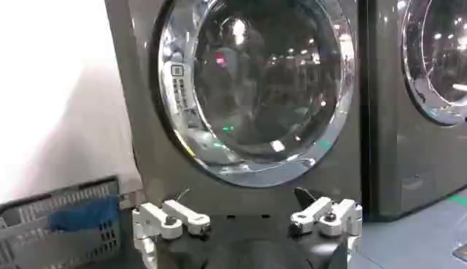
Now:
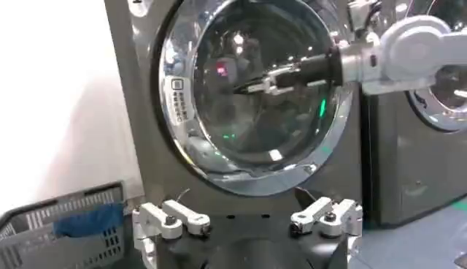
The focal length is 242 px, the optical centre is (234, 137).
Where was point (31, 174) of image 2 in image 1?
[23, 167]
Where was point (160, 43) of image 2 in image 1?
[158, 32]
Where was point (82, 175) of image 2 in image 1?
[77, 168]
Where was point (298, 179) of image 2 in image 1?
[298, 172]
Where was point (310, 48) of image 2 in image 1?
[311, 41]
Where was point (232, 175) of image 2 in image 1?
[233, 166]
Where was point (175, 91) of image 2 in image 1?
[175, 78]
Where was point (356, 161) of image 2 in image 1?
[356, 154]
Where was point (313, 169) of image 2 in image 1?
[312, 163]
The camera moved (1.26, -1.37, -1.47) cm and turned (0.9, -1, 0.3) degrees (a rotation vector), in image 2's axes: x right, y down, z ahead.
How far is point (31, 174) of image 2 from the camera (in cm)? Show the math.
Match in image 1: (23, 167)
Lens distortion: small
Without the rotation = (23, 167) rotated by (-0.9, 1, -0.3) degrees = (30, 171)
Disparity in y = 171 - 174 = -3 px, too small to triangulate
Depth by eye ~ 123.2 cm
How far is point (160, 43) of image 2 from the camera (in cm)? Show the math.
Match in image 1: (158, 32)
Lens distortion: small
Without the rotation = (158, 32) rotated by (-0.9, 1, -0.3) degrees = (163, 37)
Disparity in y = 37 - 43 = -6 px, too small to triangulate
Depth by eye ~ 52.2 cm
